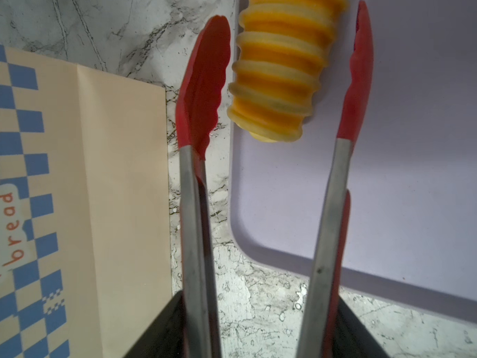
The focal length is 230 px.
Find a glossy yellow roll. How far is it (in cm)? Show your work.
Pixel: (287, 20)
Opposite edges: (237, 44), (327, 60)
Apparent size = sqrt((327 - 237)^2 + (60 - 44)^2) = 91 px
Physical size ≈ 5.9 cm
Distance = focal length * physical size / apparent size = 230 * 5.9 / 91 = 14.9 cm
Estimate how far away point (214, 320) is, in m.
0.069
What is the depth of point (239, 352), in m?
0.228
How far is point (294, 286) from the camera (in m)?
0.199
